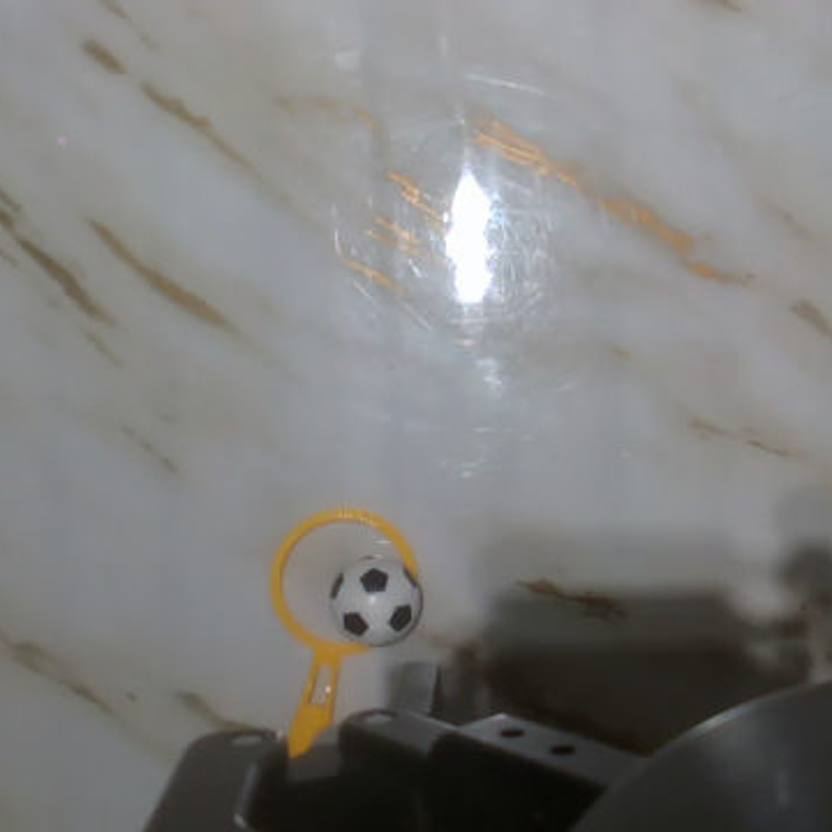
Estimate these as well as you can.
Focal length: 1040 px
The ball at pixel (375, 588) is roughly 3.5 cm across.
From the lens, the ball at pixel (375, 588) is about 39.8 cm away.
